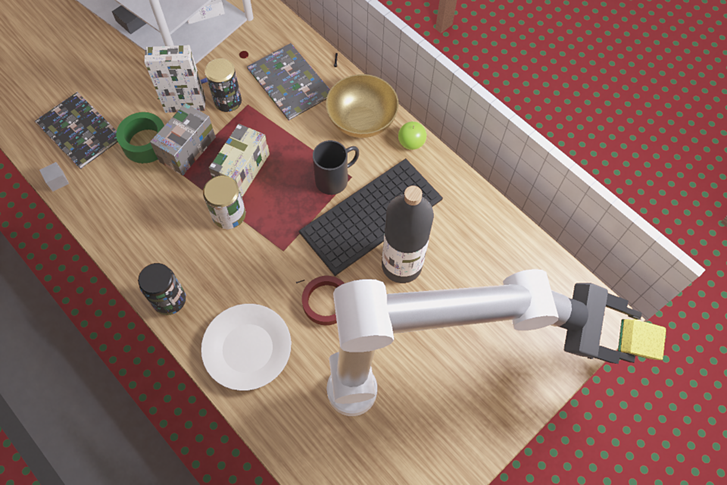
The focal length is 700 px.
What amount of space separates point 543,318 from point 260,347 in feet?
1.900

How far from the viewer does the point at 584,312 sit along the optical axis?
1195mm

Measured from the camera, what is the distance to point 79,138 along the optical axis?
1.609m

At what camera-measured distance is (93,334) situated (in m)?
2.293

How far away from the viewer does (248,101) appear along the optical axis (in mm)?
1673

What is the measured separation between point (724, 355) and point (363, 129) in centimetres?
149.3

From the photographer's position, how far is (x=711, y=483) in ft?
6.958

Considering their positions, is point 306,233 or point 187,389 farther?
point 187,389

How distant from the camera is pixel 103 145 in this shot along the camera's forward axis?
160.2 centimetres

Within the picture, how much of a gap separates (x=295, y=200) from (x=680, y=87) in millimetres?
1908

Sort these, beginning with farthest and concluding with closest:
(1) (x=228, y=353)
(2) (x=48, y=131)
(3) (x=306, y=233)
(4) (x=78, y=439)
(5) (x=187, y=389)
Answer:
(5) (x=187, y=389)
(2) (x=48, y=131)
(3) (x=306, y=233)
(1) (x=228, y=353)
(4) (x=78, y=439)

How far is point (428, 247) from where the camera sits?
151.5cm

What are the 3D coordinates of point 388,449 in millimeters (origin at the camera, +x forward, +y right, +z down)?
(1335, 48, 394)

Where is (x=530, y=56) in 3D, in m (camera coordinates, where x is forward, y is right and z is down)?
(2.807, 0.670, -0.746)

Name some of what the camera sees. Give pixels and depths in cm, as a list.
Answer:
- cube [54, 176]: 153.3 cm

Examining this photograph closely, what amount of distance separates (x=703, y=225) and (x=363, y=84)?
4.952 feet

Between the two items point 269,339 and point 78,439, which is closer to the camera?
point 78,439

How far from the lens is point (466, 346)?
1422 millimetres
